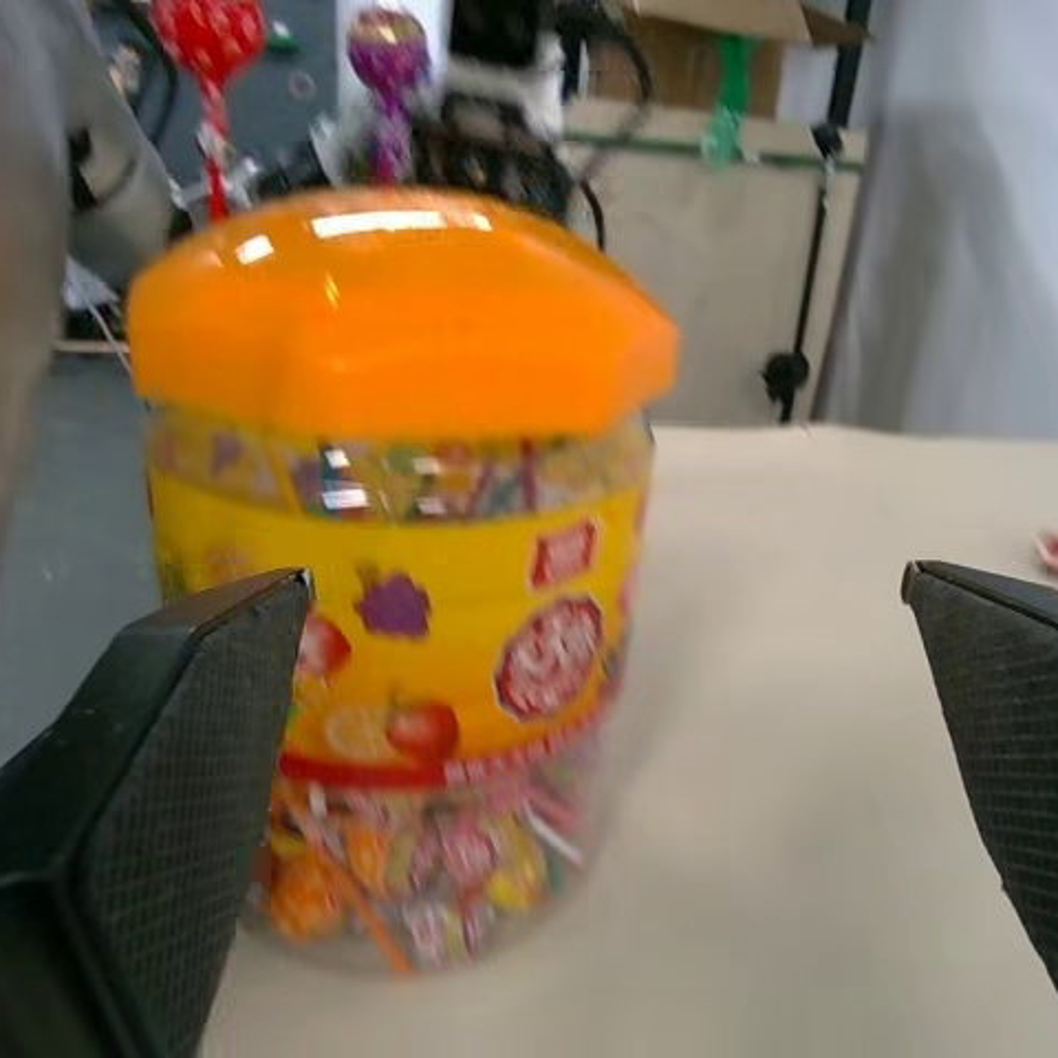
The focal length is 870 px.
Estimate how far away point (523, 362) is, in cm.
18.4
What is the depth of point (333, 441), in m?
0.184
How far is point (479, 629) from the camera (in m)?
0.203
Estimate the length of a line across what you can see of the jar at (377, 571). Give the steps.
True size ≈ 12.4 cm
Opposite edges: (155, 532), (628, 616)
Apparent size = √((628 - 155)² + (616 - 532)²) = 480 px
